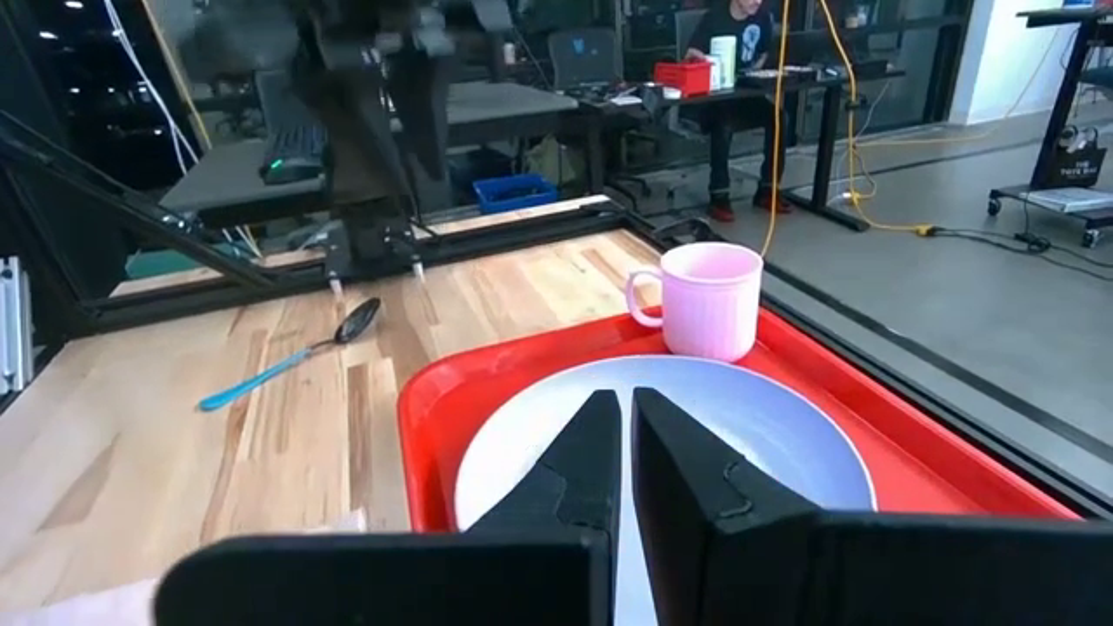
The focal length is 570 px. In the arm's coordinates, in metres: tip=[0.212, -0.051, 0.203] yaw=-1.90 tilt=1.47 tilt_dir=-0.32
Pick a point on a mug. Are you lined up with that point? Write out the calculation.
Mug: pixel (712, 299)
Spot straight below the gripper: below the picture
Error right in the picture ≈ 0.097 m
Error up in the picture ≈ 0.349 m
Picture right, in the arm's axes = (cos(yaw), sin(yaw)) = (cos(-1.90), sin(-1.90)) = (-0.323, -0.946)
Picture up, in the arm's axes = (-sin(yaw), cos(yaw)) = (0.946, -0.323)
Move = error right · picture right + error up · picture up = 0.097 · (-0.323, -0.946) + 0.349 · (0.946, -0.323) = (0.299, -0.204) m
Goal = tip + move = (0.212, -0.051) + (0.299, -0.204) = (0.511, -0.255) m
Length of the move = √(0.299² + (-0.204)²) = 0.362 m
Lined up (within 0.02 m)? 0.362 ≥ 0.02, so no
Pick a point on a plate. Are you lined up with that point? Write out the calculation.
Plate: pixel (766, 428)
Spot straight below the gripper: below the picture
Error right in the picture ≈ 0.112 m
Error up in the picture ≈ 0.240 m
Picture right, in the arm's axes = (cos(yaw), sin(yaw)) = (cos(-1.90), sin(-1.90)) = (-0.323, -0.946)
Picture up, in the arm's axes = (-sin(yaw), cos(yaw)) = (0.946, -0.323)
Move = error right · picture right + error up · picture up = 0.112 · (-0.323, -0.946) + 0.240 · (0.946, -0.323) = (0.191, -0.183) m
Goal = tip + move = (0.212, -0.051) + (0.191, -0.183) = (0.403, -0.234) m
Length of the move = √(0.191² + (-0.183)²) = 0.265 m
Lined up (within 0.02 m)? 0.265 ≥ 0.02, so no
